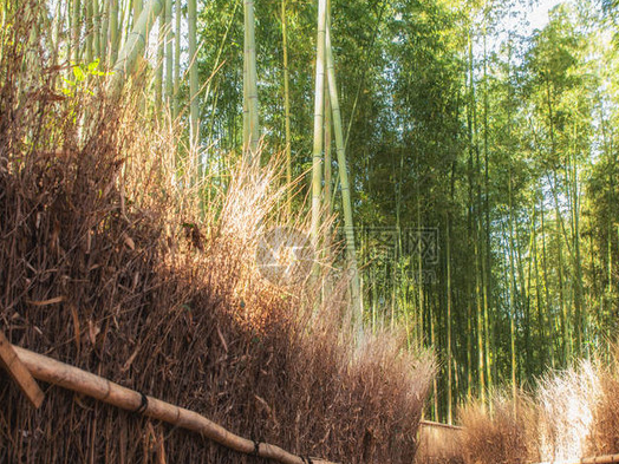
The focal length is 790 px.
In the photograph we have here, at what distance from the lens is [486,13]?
11818mm

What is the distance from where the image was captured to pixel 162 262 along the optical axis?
2961 millimetres

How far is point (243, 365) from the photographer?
3653 mm

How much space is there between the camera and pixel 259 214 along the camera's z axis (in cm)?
376

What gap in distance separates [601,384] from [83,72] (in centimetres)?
584

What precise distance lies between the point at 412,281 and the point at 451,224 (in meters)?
1.12

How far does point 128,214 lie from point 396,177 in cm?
891

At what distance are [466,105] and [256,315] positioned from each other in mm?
9144

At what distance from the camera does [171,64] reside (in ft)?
20.9

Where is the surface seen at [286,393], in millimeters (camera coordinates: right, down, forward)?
(-122, 867, 4196)

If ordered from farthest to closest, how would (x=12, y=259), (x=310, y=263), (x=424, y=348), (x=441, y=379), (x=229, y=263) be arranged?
(x=441, y=379) > (x=424, y=348) > (x=310, y=263) > (x=229, y=263) > (x=12, y=259)

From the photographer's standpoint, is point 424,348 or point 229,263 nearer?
point 229,263

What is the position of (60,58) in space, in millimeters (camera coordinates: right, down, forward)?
(-736, -514, 2392)

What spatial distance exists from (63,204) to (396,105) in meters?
9.40

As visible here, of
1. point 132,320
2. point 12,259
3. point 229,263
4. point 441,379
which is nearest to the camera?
point 12,259

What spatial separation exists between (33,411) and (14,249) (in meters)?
0.45

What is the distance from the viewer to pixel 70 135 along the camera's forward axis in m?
2.45

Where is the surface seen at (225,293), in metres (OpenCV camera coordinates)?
(-0.37, 0.27, 3.44)

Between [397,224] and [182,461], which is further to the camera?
[397,224]

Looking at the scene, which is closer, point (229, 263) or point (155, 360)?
point (155, 360)

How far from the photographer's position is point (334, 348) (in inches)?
197

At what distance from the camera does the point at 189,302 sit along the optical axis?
3193 millimetres

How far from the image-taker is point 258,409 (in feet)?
12.4
